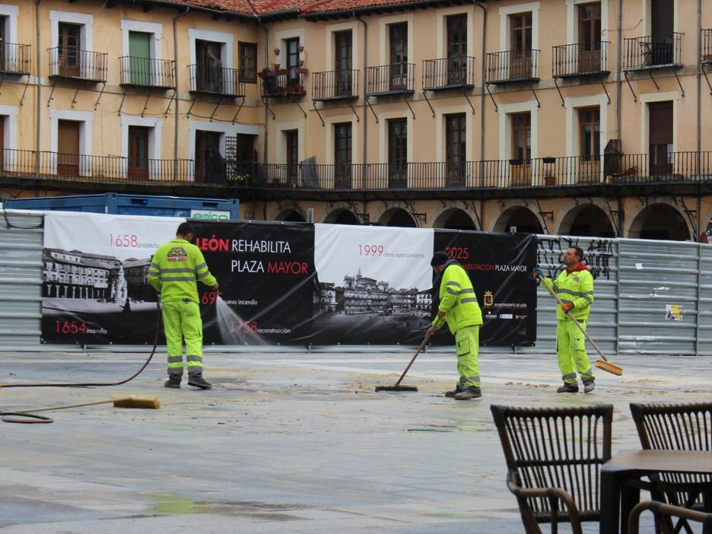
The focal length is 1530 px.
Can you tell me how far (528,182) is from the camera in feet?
170

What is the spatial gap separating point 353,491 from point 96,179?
148 ft

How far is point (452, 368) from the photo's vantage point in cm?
2349

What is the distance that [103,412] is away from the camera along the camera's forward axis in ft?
47.7

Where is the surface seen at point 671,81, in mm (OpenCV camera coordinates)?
(10002, -5901, 48545)

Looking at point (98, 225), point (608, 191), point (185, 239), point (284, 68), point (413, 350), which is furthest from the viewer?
point (284, 68)

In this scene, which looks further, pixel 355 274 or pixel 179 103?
pixel 179 103

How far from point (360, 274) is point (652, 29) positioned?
83.1ft

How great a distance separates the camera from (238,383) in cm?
1891

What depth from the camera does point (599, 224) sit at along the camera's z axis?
171 feet

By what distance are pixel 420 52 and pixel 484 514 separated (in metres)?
47.1

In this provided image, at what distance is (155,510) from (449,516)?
1.64 metres

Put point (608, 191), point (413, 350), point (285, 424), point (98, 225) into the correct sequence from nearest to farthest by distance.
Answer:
1. point (285, 424)
2. point (98, 225)
3. point (413, 350)
4. point (608, 191)

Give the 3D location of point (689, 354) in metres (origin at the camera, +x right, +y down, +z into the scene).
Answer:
(6.65, 1.75, 30.47)

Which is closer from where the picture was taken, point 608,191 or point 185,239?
point 185,239

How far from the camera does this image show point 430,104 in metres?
54.4

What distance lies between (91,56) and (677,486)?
165ft

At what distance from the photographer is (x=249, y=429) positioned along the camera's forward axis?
13.4m

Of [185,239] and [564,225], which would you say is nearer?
[185,239]

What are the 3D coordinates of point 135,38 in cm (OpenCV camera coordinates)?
(-795, -823, 5553)

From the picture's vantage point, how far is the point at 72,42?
178 ft

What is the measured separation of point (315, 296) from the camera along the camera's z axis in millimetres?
26596

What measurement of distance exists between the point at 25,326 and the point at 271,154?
36.2 m
